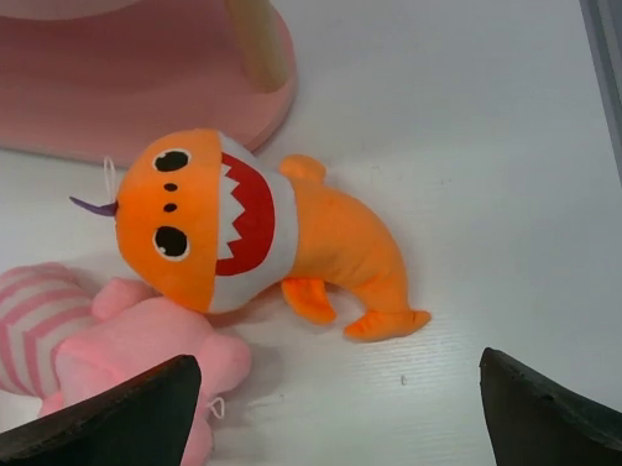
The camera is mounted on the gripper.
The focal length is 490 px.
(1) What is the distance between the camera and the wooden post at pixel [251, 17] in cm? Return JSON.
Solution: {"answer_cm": 31.6}
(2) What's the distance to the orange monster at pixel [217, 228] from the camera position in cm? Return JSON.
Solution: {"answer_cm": 29.4}
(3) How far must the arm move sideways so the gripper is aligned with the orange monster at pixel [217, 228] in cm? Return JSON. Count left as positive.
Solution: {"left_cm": 7.7}
